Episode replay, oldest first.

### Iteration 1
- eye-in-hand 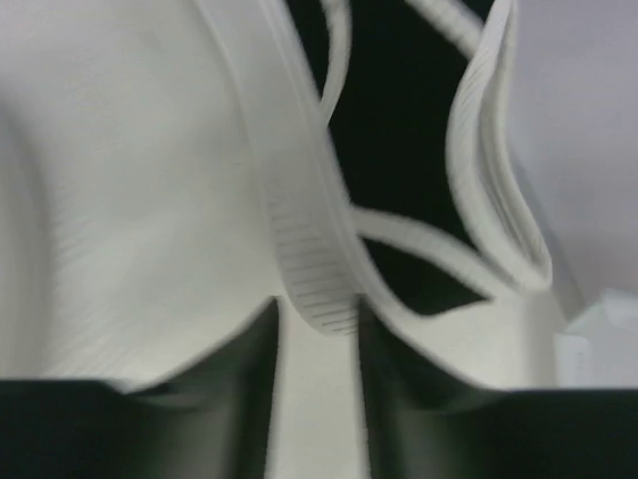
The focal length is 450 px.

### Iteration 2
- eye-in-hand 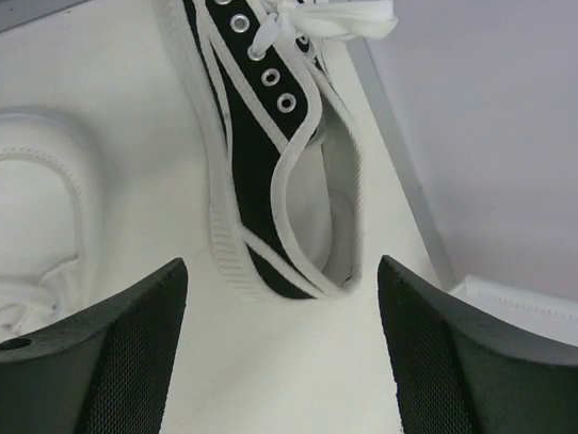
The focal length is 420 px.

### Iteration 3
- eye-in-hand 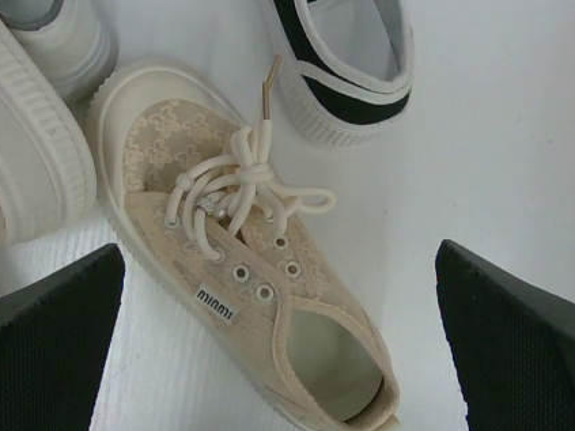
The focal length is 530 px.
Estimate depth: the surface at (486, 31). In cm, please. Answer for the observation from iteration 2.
~26.2 cm
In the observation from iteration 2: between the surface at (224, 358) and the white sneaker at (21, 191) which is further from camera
The surface at (224, 358)

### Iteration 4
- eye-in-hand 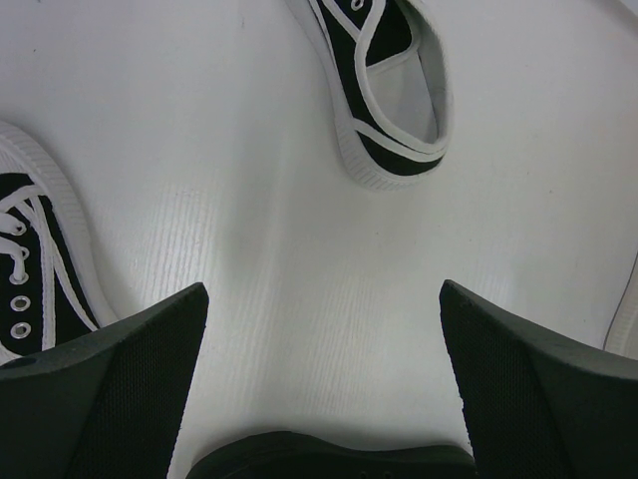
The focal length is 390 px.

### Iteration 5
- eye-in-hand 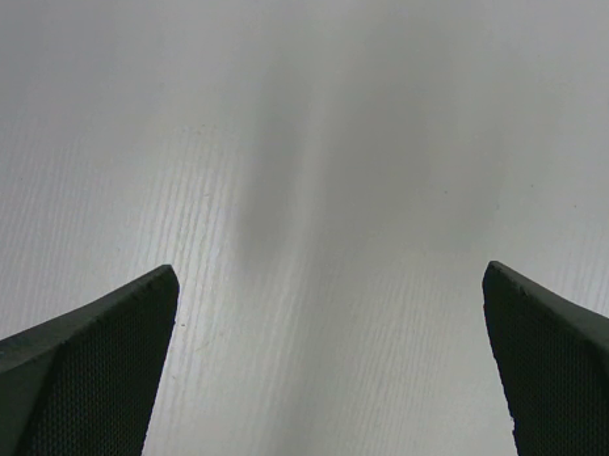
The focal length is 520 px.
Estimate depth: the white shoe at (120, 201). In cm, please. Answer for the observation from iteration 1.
~17.5 cm
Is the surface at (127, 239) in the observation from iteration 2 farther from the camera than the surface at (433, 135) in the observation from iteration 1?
Yep
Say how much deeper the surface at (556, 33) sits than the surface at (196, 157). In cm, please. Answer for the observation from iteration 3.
~10.4 cm
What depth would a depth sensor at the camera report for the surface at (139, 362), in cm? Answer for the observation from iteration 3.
~32.7 cm
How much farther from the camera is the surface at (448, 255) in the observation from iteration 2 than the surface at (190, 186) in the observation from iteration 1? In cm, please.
20.9 cm
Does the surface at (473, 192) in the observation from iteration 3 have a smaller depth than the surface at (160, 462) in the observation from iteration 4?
Nope
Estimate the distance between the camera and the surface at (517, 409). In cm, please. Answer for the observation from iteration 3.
~9.9 cm
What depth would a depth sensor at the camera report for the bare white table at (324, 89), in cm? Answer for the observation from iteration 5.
~30.1 cm
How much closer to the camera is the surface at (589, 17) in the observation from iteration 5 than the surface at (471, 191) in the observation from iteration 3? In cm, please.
7.4 cm
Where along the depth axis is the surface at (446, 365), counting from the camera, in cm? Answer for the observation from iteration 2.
~8.4 cm
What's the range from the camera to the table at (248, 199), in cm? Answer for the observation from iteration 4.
~30.1 cm
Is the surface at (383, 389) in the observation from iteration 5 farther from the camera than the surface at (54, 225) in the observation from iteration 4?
Yep
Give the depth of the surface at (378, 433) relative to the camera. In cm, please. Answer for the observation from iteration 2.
~35.9 cm
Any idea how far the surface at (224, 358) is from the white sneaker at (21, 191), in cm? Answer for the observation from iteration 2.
~16.2 cm
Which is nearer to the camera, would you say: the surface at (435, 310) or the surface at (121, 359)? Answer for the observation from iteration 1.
The surface at (121, 359)
